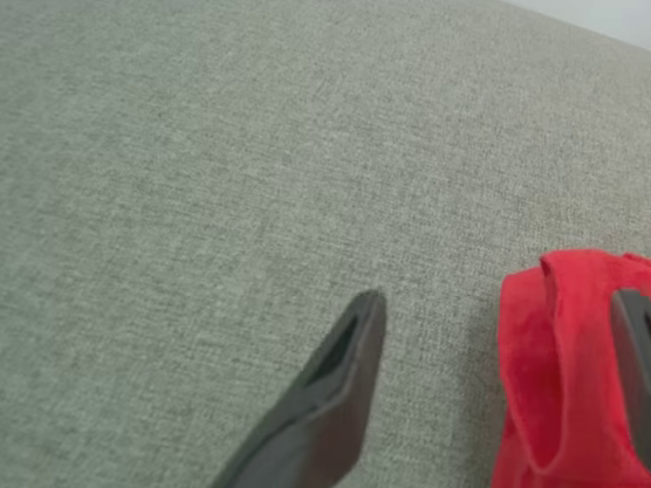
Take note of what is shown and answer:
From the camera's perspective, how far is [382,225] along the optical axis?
17.0 centimetres

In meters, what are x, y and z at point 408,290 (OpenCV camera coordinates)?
(0.022, 0.013, 0.154)

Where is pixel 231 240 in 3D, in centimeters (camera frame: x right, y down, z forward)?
(-2.4, 0.0, 16.3)

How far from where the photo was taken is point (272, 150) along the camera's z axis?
19.1 centimetres

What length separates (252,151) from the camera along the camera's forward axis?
19.0 centimetres

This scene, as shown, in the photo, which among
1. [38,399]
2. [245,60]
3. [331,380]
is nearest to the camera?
[331,380]

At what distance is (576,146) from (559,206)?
4.2 centimetres

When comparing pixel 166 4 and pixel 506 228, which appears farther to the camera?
pixel 166 4

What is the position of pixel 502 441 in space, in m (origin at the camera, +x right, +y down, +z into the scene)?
(0.039, 0.046, 0.123)

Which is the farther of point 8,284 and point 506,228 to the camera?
point 506,228

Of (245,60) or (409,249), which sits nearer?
(409,249)

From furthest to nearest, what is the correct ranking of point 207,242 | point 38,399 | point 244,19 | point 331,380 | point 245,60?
point 244,19 → point 245,60 → point 207,242 → point 38,399 → point 331,380

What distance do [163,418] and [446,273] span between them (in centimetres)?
7.8

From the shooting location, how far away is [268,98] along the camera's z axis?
21.1 centimetres

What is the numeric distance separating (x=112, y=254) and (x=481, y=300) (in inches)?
3.69

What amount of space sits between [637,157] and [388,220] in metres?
0.115

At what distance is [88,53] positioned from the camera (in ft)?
0.736

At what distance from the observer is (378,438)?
12.6 cm

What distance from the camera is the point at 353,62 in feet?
0.776

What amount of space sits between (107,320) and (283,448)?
0.083 meters

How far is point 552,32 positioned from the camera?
0.982ft

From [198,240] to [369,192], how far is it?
5.1 cm

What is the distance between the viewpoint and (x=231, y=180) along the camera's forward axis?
180mm
